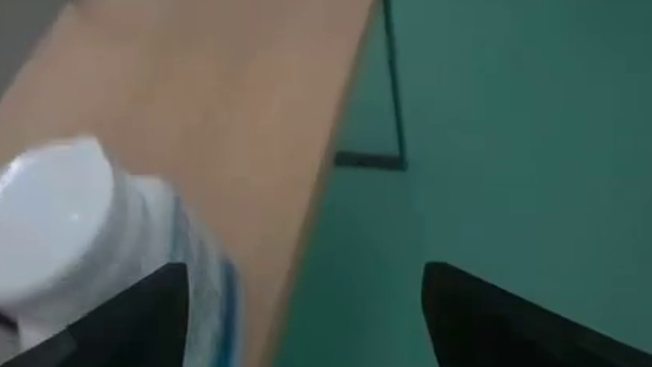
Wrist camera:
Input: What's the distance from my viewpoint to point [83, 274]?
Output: 3.9 in from the camera.
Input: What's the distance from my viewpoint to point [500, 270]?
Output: 12.3 in from the camera.
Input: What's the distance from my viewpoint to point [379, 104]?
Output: 15.9 in from the camera.
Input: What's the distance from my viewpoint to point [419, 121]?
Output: 15.2 in from the camera.
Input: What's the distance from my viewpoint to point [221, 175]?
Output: 8.3 in from the camera.
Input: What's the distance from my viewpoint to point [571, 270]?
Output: 12.0 in from the camera.
